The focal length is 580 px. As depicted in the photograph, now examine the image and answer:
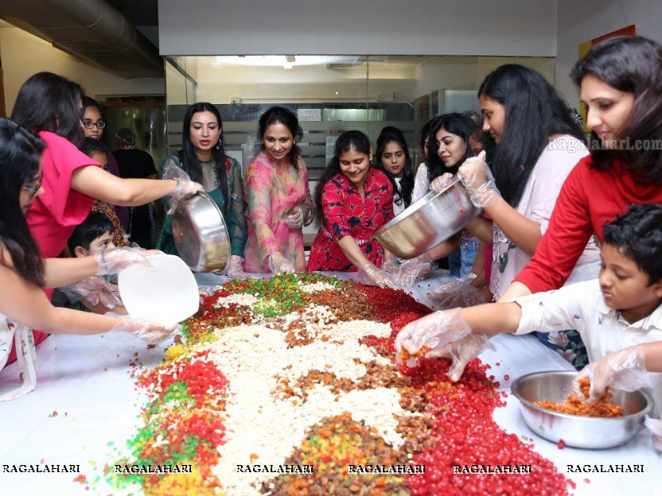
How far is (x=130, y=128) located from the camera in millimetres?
8977

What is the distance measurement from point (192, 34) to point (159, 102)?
382cm

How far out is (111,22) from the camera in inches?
223

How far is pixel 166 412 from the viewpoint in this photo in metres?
1.49

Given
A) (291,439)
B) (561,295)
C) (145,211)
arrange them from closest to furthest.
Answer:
(291,439) < (561,295) < (145,211)

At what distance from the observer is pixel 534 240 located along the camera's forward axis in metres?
1.95

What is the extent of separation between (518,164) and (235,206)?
1.75 meters

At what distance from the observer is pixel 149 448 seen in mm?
1289

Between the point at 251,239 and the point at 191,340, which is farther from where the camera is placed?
the point at 251,239

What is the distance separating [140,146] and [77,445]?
8.62 m

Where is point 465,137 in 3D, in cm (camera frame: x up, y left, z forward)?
(57, -69, 301)

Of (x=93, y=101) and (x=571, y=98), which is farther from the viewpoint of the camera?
(x=571, y=98)

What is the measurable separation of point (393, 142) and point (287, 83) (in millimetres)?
2405

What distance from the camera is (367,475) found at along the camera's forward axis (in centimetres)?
118

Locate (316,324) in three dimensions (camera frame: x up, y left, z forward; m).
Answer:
(-0.28, 0.05, 2.13)

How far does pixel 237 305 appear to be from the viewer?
2381 mm

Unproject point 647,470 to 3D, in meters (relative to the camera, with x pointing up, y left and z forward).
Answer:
(-0.47, -0.67, 1.25)

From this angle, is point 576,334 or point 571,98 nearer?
point 576,334

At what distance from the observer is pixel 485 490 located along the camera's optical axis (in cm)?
113

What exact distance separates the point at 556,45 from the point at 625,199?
15.6ft

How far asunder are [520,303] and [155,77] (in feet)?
27.7

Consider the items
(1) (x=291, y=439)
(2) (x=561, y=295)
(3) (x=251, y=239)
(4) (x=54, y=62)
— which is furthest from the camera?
(4) (x=54, y=62)

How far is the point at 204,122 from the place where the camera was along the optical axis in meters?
3.16
